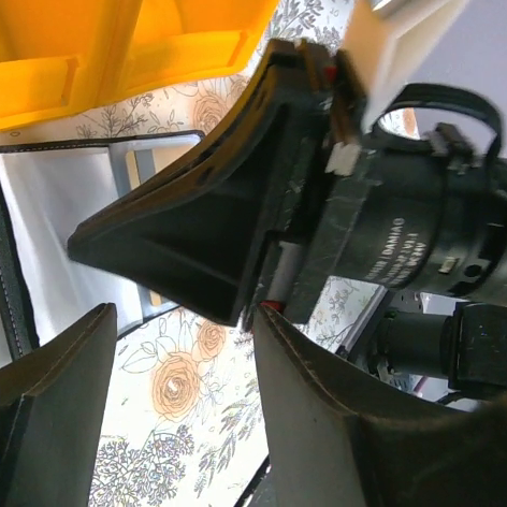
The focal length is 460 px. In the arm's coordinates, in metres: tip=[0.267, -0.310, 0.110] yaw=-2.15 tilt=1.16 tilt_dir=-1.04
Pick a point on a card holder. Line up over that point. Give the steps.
Card holder: pixel (20, 196)
Spot straight below the gripper: (39, 306)
Offset right in the picture ≈ -0.009 m
Offset up in the picture ≈ 0.052 m
Picture right, in the arm's axes = (cos(yaw), sin(yaw)) = (cos(-2.15), sin(-2.15)) = (-0.547, -0.837)
Picture up, in the arm's axes = (-sin(yaw), cos(yaw)) = (0.837, -0.547)
Move = offset right * picture right + offset up * picture up = -0.009 * (-0.547, -0.837) + 0.052 * (0.837, -0.547) = (0.048, -0.021) m
Target = tip + move = (0.267, -0.310) + (0.048, -0.021) = (0.315, -0.331) m
Distance to move = sqrt(0.048^2 + (-0.021)^2) = 0.052 m
Already lined up (within 0.02 m)? 0.052 >= 0.02, so no
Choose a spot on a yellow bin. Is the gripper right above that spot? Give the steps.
Yellow bin: pixel (24, 67)
Spot straight below the gripper: (39, 306)
Offset right in the picture ≈ -0.032 m
Offset up in the picture ≈ 0.090 m
Picture right, in the arm's axes = (cos(yaw), sin(yaw)) = (cos(-2.15), sin(-2.15)) = (-0.547, -0.837)
Picture up, in the arm's axes = (-sin(yaw), cos(yaw)) = (0.837, -0.547)
Move = offset right * picture right + offset up * picture up = -0.032 * (-0.547, -0.837) + 0.090 * (0.837, -0.547) = (0.093, -0.022) m
Target = tip + move = (0.267, -0.310) + (0.093, -0.022) = (0.360, -0.332) m
Distance to move = sqrt(0.093^2 + (-0.022)^2) = 0.096 m
Lined up (within 0.02 m)? 0.096 >= 0.02, so no
